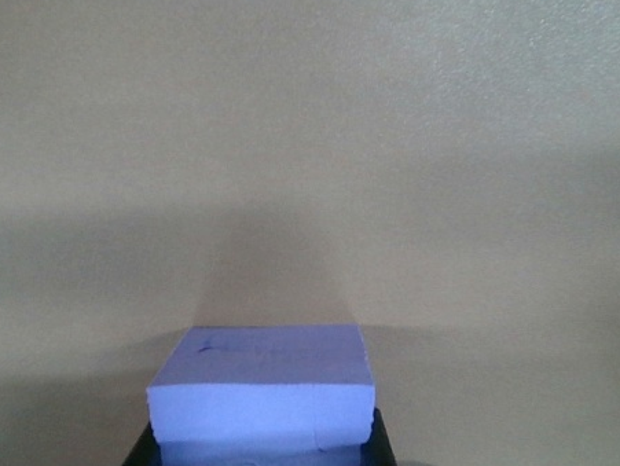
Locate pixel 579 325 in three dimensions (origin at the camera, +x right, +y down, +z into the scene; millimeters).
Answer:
(94, 32, 186)

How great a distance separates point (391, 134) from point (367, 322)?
0.065 m

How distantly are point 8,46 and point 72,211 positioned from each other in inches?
2.20

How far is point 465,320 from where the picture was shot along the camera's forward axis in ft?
0.609

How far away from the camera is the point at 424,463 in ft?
0.642

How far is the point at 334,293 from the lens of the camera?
0.602ft

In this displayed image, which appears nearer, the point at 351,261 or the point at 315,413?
the point at 315,413

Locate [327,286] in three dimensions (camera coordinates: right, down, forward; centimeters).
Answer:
(0.6, 1.8, 18.3)

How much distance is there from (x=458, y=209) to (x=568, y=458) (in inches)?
4.09

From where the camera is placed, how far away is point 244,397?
0.425 feet

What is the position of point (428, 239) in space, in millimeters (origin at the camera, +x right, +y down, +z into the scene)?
(40, 2, 180)

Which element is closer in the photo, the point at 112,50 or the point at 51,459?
the point at 112,50

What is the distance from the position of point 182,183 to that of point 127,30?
51mm

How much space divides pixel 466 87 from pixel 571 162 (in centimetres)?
4.3

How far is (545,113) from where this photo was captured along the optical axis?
173 mm

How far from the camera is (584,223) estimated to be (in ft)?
0.589

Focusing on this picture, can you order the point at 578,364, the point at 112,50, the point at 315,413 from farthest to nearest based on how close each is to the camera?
the point at 578,364, the point at 112,50, the point at 315,413

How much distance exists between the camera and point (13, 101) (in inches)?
6.75

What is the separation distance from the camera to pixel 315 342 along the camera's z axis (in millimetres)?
164

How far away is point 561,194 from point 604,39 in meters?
0.050

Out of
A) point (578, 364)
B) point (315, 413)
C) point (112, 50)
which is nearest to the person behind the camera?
point (315, 413)

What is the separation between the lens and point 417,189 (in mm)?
177
